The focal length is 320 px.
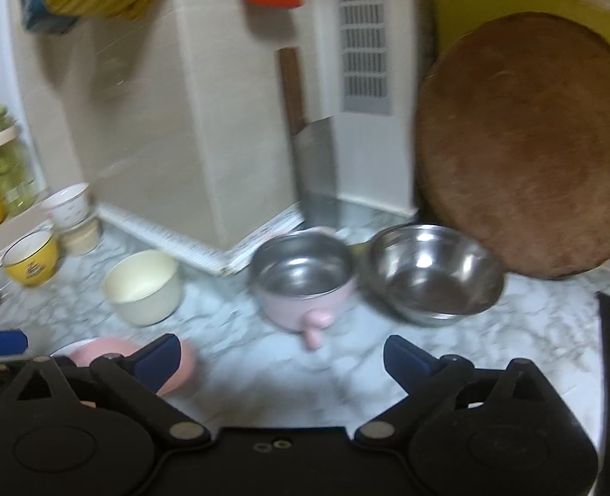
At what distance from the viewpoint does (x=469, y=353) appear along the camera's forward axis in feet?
1.083

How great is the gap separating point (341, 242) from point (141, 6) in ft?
1.223

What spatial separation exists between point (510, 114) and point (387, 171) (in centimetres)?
21.3

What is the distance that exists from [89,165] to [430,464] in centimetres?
71.1

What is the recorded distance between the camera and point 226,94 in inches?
12.67

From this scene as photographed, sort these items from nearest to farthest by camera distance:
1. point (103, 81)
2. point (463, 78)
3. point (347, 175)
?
point (463, 78)
point (103, 81)
point (347, 175)

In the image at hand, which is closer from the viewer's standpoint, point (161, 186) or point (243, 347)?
point (243, 347)

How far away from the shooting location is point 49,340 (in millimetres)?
364

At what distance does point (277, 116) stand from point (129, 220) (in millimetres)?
333

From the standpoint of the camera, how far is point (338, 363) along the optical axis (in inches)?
13.31

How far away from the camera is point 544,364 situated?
29.7 centimetres

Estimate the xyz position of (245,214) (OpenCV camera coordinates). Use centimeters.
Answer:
(-7.6, -4.3, 40.7)

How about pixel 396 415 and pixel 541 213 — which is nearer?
pixel 396 415

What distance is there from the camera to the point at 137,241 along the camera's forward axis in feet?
1.676

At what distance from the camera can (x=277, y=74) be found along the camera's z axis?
376mm

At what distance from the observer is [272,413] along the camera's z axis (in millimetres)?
288

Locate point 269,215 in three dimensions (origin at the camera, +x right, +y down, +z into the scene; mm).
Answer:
(-49, -45, 450)

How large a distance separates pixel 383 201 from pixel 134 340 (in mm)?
426

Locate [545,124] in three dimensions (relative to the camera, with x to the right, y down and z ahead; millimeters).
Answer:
(305, -158, 301)

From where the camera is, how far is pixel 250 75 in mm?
339

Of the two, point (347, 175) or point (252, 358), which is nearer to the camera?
point (252, 358)

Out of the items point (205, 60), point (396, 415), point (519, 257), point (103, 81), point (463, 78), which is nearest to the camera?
point (396, 415)

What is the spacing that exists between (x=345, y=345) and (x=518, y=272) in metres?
0.313
